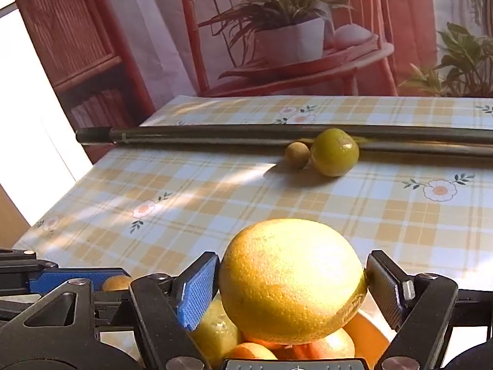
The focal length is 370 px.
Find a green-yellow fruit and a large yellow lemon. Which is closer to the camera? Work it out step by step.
Green-yellow fruit: pixel (333, 151), depth ≈ 34.8 cm
Large yellow lemon: pixel (292, 284), depth ≈ 10.9 cm
Comparison: 10.9 < 34.8
Closer: large yellow lemon
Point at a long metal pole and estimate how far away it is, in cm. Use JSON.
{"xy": [426, 140], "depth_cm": 34.8}
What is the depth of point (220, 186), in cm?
40.5
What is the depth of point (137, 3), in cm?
60.9
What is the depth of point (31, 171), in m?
1.068
